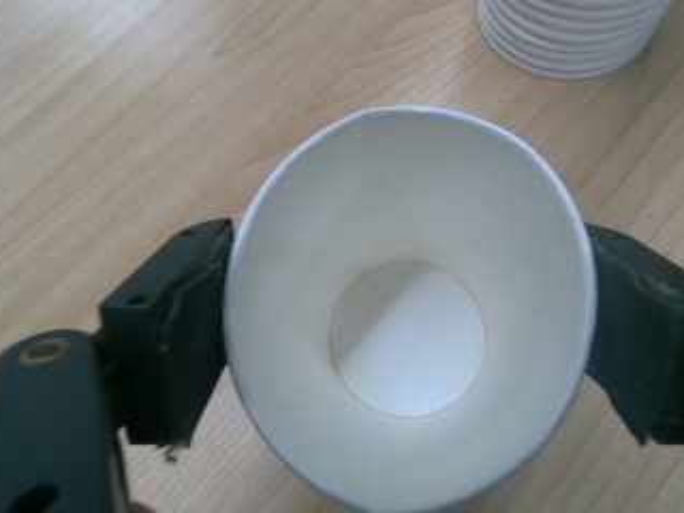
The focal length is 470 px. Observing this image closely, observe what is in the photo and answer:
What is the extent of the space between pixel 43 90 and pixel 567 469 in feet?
0.88

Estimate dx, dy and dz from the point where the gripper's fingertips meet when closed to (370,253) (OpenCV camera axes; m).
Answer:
(-0.008, -0.003, 0.031)

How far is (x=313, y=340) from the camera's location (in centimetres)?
13.0

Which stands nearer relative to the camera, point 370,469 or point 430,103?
point 370,469

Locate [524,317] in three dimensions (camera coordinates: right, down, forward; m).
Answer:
(0.042, 0.014, 0.103)

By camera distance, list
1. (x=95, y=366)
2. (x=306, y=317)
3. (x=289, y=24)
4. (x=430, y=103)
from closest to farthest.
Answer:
1. (x=95, y=366)
2. (x=306, y=317)
3. (x=430, y=103)
4. (x=289, y=24)

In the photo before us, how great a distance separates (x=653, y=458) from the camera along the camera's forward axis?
137 millimetres

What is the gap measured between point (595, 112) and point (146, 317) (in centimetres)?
17.7

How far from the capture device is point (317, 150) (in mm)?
91

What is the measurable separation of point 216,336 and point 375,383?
0.07 metres

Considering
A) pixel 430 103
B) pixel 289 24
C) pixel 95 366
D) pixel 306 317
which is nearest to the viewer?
pixel 95 366

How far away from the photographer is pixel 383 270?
0.501 feet

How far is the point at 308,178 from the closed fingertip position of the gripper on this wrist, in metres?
0.03

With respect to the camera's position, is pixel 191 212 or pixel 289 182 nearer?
pixel 289 182

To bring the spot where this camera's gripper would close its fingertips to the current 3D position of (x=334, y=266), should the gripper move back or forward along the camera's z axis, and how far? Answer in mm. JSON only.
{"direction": "forward", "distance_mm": 21}

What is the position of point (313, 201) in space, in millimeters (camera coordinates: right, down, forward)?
(-6, -12, 101)

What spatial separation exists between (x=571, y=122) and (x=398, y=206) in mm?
102

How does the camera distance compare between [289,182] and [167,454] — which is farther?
[167,454]

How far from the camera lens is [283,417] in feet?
0.28

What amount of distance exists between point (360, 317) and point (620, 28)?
0.14 m

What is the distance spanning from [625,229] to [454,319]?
2.90 inches

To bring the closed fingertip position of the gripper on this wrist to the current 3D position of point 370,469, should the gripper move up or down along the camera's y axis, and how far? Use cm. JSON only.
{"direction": "down", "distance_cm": 3.6}

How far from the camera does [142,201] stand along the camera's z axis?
0.20 m

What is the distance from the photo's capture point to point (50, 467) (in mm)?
51

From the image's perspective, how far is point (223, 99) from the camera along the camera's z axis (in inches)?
8.09

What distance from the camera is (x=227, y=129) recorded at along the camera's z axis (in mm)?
200

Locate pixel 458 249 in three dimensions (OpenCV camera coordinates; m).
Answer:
(0.033, -0.002, 0.129)
